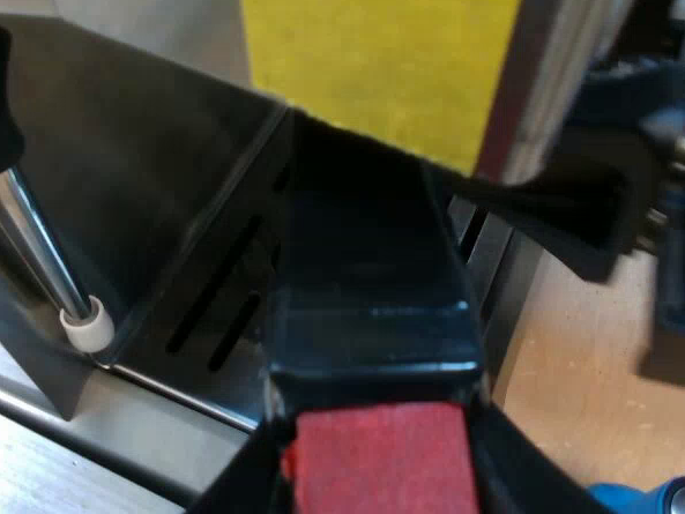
**Question:** I want to know how far the handle at 364,288 is from the camera. Answer in a sentence.
**Answer:** It's roughly 3.2 inches from the lens.

**Question:** What's nearer the camera in this picture, the yellow label at 375,68 or the coffee machine at 178,183? Answer in a sentence.
**Answer:** The nearer one is the yellow label.

**Question:** What's the range from the camera to the steam pipe at 41,252? Tell me briefly.
**Answer:** Looks like 6.9 inches.

**Question:** How far back from the point at 448,414 is the point at 536,254 along the optical axis? Tell me briefly.
**Answer:** Looks like 7.8 inches.

**Question:** Is the wooden table at 572,380 or the slotted drip tray at 220,293 the nearer one? Tell me briefly.
**Answer:** The slotted drip tray, I think.

**Question:** What's the depth of the point at 113,432 in this frame? Answer in a sentence.
**Answer:** That's 8.8 inches.

**Question:** If I drew a straight line from the point at 150,101 to the handle at 364,288, how long would it be? Tell me briefly.
**Answer:** 5.7 inches or so.

**Question:** Judge whether the point at 254,176 lies more than 20 inches away from the camera.
**Answer:** No.

